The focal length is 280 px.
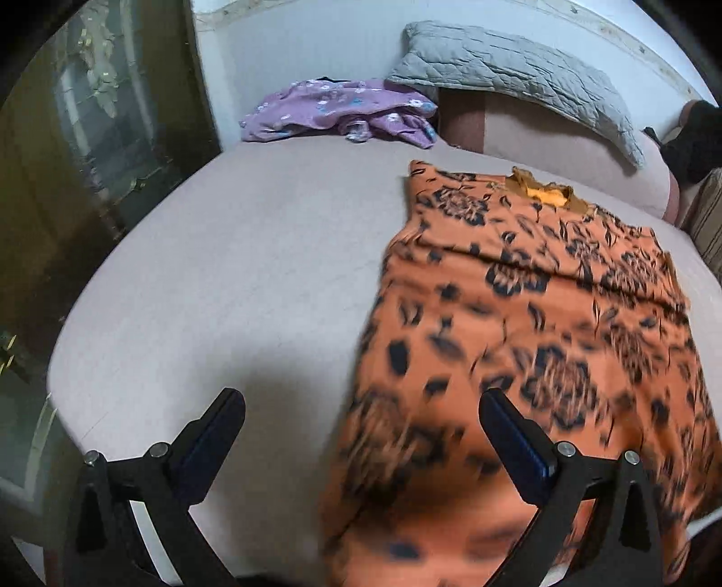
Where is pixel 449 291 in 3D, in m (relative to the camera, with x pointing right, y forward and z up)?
(0.069, 0.203, 0.012)

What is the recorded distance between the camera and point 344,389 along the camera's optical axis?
157mm

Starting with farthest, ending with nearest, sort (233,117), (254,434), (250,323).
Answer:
(233,117), (250,323), (254,434)

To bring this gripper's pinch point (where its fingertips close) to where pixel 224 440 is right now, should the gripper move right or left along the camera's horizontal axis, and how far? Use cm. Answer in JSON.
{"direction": "left", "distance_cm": 4.7}

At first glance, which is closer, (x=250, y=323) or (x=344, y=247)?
(x=250, y=323)

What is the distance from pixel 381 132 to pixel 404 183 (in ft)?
0.673

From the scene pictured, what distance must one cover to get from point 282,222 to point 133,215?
0.683 metres

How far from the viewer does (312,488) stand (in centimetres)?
11.9

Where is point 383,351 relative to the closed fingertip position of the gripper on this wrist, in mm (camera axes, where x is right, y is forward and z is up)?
(16, 41, 7)

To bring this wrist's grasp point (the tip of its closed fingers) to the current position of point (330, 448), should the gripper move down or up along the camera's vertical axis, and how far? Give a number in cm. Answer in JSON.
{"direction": "down", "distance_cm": 4.1}

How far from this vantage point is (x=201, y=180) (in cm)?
39.6

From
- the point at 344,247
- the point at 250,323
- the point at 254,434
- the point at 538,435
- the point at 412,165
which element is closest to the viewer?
the point at 538,435

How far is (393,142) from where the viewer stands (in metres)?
0.450

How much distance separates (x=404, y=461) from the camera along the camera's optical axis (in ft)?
0.415

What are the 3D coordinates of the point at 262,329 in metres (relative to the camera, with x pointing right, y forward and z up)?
(-0.068, 0.186, -0.016)

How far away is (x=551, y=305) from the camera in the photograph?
7.60 inches

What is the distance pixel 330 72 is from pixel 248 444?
951 millimetres

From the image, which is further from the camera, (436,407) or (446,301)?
(446,301)

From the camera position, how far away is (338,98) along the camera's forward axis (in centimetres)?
43.2

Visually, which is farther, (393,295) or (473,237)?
(473,237)

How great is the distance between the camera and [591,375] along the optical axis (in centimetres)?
15.0

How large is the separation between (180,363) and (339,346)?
0.119 m

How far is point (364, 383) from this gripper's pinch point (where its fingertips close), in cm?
2.9

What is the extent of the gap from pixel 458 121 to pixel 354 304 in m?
0.525

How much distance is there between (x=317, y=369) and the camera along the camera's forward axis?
0.165 metres

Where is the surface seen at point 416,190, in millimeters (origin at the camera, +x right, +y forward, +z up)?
(67, 301, 138)
